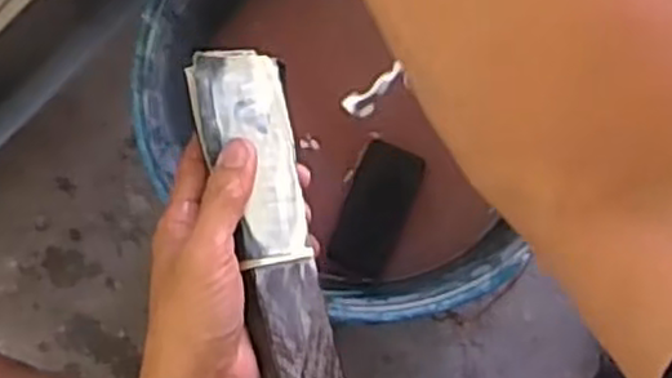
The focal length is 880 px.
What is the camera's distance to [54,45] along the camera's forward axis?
27.29 inches

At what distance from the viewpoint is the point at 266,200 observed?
0.481 metres

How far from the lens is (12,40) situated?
692 millimetres

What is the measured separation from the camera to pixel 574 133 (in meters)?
0.267

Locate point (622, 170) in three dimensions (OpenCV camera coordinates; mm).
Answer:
(82, -5, 263)

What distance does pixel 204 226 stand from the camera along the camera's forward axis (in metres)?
0.450

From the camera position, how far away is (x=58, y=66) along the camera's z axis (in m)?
0.694

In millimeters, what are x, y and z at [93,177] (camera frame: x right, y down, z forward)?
(-252, -11, 895)

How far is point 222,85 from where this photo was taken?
49.0 centimetres

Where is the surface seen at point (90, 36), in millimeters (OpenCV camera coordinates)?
(-195, -120, 691)

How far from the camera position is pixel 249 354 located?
0.472m

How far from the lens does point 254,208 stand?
1.559 feet

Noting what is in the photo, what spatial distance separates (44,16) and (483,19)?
51.0 centimetres
